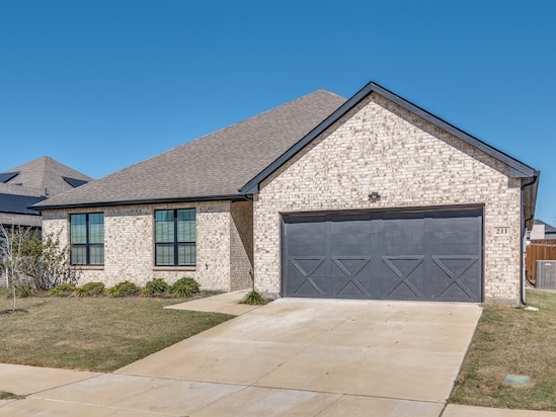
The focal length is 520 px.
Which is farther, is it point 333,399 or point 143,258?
point 143,258

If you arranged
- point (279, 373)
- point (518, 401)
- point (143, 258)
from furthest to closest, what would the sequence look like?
point (143, 258) > point (279, 373) > point (518, 401)

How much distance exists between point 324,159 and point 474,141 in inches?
172

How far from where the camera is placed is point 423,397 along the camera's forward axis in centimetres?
761

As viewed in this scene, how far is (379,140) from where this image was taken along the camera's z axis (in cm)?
1555

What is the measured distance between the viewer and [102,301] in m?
18.3

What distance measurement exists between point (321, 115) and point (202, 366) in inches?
631

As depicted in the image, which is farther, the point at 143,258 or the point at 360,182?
the point at 143,258

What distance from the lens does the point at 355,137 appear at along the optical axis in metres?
15.8

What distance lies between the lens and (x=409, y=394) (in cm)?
779

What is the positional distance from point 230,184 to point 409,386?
12201mm

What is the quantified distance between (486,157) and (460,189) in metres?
1.10

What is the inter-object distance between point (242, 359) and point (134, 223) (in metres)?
11.6

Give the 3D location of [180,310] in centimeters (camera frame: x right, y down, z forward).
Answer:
(-286, 299, 1528)

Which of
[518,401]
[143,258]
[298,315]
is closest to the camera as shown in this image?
[518,401]

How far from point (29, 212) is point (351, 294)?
2275cm

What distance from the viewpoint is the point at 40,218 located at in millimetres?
31078

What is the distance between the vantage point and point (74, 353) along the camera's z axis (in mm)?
11210

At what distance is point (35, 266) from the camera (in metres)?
21.5

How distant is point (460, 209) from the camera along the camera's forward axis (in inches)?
581

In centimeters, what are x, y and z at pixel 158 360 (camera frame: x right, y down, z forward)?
(-241, 308, 1048)

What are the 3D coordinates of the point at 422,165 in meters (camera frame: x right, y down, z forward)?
(4.15, -1.23, 15.02)
